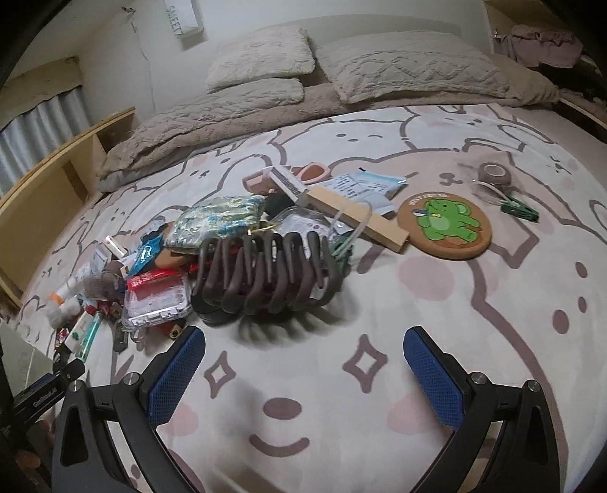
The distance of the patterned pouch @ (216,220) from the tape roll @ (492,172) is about 0.311m.
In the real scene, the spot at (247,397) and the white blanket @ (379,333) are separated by 0.094m, point to point.
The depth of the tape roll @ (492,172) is 0.198m.
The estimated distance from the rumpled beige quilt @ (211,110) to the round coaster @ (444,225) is 0.705m.
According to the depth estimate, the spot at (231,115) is 0.569m from the camera.
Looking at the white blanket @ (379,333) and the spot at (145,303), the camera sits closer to the white blanket @ (379,333).
